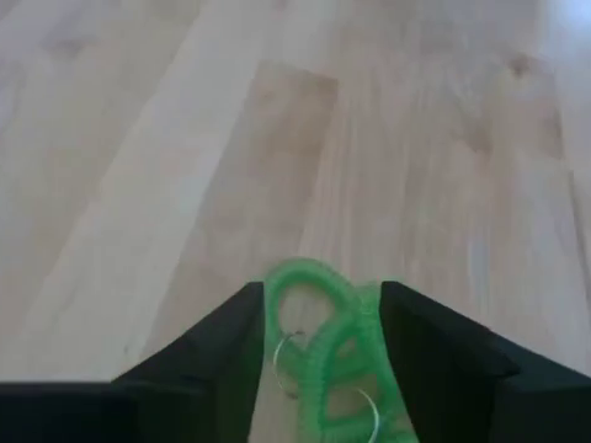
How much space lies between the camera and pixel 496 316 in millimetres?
179

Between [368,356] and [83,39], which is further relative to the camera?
[83,39]

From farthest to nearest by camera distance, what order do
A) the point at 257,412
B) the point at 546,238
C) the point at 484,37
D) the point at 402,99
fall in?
the point at 484,37, the point at 402,99, the point at 546,238, the point at 257,412

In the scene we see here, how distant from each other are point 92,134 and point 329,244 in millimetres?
123

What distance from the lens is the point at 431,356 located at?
7.6 centimetres

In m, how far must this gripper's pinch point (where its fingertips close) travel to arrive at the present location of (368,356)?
0.057

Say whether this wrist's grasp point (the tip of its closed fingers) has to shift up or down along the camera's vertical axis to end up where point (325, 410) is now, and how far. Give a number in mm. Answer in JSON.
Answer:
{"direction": "down", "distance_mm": 49}

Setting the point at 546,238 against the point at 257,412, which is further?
the point at 546,238

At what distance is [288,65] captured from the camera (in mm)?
234

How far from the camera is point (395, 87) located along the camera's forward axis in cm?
24.1

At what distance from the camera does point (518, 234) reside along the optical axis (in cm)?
20.4

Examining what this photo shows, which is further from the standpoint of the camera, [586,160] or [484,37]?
[484,37]

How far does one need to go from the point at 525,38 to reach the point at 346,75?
152mm

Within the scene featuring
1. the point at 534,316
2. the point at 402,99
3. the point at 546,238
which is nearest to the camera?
the point at 534,316

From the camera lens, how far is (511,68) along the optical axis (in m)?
0.272

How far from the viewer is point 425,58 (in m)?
0.260

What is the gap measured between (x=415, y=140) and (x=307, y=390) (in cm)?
14.5

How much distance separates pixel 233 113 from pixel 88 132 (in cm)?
7.1

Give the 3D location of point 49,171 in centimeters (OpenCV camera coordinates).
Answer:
(-11.0, -2.2, 17.3)

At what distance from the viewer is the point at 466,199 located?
0.685 feet

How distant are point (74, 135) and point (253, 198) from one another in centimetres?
9.0

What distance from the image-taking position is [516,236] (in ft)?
0.666

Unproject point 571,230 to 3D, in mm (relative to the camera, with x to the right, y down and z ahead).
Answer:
(144, 5, 211)

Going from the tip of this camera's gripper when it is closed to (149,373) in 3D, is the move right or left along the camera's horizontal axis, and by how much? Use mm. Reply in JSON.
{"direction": "left", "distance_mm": 28}

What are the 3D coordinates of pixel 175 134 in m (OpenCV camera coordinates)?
(-0.059, -0.043, 0.195)

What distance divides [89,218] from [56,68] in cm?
9.4

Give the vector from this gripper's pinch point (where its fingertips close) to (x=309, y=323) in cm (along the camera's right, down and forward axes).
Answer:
(-0.1, 2.1, 5.2)
